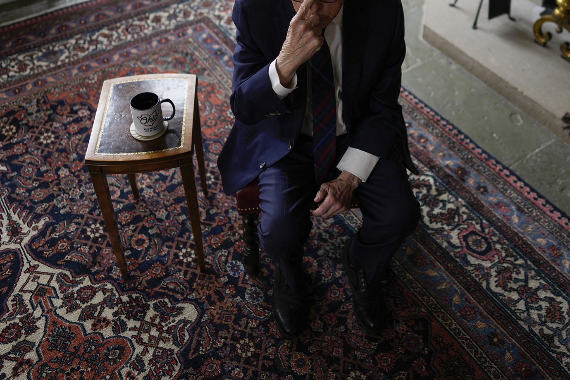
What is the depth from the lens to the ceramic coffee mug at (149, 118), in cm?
172.1
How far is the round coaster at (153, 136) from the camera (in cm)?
175.1
